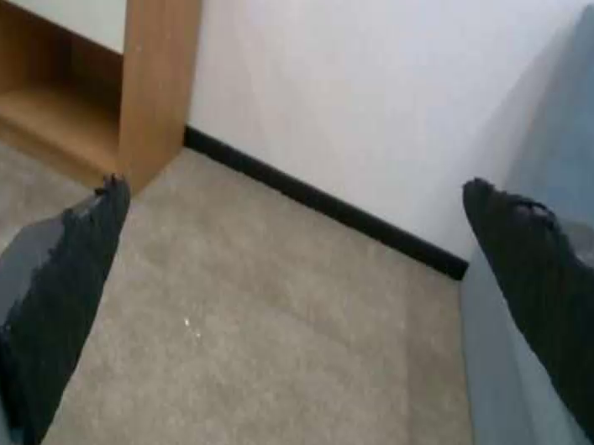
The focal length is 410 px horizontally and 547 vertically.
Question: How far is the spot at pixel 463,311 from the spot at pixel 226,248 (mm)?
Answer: 572 millimetres or so.

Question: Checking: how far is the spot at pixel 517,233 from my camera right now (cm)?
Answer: Estimated at 11.4 centimetres.

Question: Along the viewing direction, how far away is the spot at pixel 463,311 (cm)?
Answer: 101.4 centimetres from the camera.

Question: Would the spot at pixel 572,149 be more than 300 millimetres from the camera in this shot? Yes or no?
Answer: yes

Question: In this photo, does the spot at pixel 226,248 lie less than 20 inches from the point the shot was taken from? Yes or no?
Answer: no

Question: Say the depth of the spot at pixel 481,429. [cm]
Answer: It's about 74.5 centimetres away.

